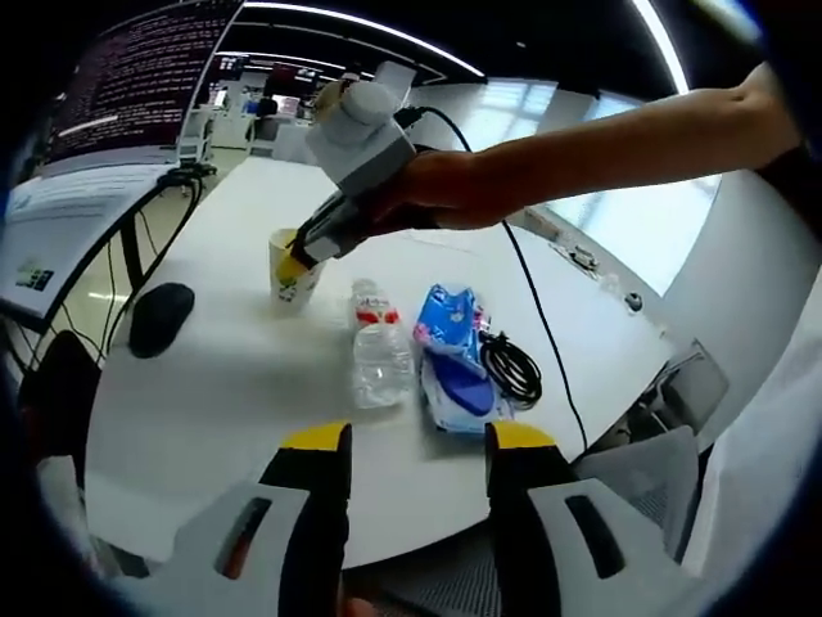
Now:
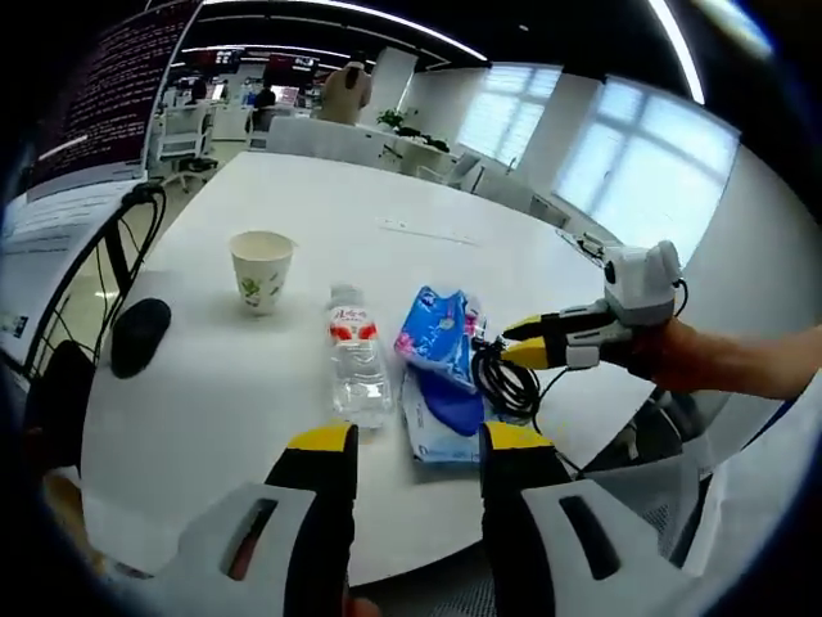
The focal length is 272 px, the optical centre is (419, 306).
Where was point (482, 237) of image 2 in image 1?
[480, 246]
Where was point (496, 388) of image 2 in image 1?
[503, 375]
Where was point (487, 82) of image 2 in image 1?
[483, 98]
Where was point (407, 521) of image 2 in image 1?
[432, 491]
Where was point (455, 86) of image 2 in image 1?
[451, 101]
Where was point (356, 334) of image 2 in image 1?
[382, 318]
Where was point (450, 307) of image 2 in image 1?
[459, 303]
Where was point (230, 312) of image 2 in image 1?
[253, 299]
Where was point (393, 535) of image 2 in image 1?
[420, 505]
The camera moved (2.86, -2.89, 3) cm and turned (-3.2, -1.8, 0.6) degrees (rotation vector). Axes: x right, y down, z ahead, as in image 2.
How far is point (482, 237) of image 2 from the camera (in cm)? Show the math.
Match in image 1: (480, 246)
Lens distortion: small
Without the rotation = (480, 246) rotated by (3.2, 1.8, -0.6) degrees = (489, 229)
Parallax in y = 229 − 237 = -8 px, too small to triangulate
Depth by eye ≈ 77.8 cm
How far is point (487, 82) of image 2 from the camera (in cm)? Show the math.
Match in image 1: (483, 98)
Lens distortion: too large to triangulate
Depth by eye ≈ 326.6 cm
